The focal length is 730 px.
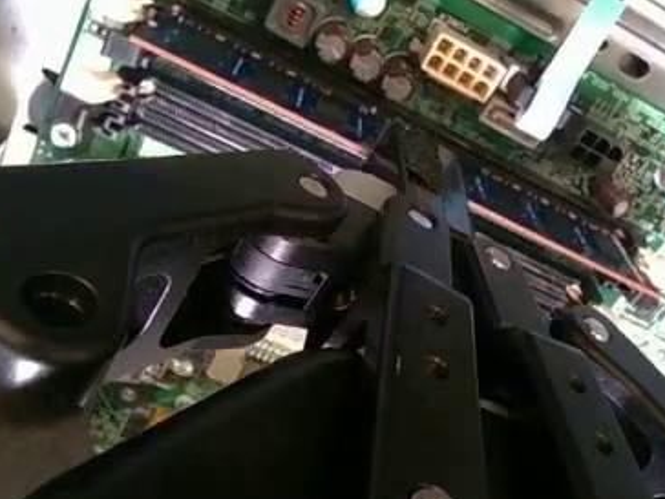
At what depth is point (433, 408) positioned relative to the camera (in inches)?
3.01

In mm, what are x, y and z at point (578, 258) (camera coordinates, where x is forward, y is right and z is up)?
(171, 59, -2)

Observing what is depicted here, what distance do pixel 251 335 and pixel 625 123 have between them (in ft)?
0.41

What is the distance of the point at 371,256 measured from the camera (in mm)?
110

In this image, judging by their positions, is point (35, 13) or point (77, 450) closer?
point (77, 450)

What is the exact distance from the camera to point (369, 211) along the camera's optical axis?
12.4 centimetres

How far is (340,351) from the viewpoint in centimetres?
9.1

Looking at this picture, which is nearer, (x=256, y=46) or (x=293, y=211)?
(x=293, y=211)

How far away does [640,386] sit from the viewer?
0.10 m

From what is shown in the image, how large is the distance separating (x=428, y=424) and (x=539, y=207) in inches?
4.60

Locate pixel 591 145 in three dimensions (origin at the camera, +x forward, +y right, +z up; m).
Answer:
(0.175, 0.065, 0.026)

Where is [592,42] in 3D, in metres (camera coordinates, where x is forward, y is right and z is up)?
(0.155, 0.058, 0.046)

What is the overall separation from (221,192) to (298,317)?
0.02 meters

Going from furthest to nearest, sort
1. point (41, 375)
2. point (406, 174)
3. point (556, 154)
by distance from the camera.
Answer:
1. point (556, 154)
2. point (406, 174)
3. point (41, 375)

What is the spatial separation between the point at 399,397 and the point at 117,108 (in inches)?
4.88

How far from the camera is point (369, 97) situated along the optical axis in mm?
171

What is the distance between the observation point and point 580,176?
0.19 meters

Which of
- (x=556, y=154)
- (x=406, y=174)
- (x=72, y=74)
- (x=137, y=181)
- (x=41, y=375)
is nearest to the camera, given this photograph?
(x=41, y=375)

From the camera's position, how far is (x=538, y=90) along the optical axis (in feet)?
0.53

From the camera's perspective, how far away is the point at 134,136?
19.0 cm

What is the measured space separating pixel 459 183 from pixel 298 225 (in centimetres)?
5.2

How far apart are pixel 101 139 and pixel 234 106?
0.122 feet

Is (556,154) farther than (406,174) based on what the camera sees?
Yes
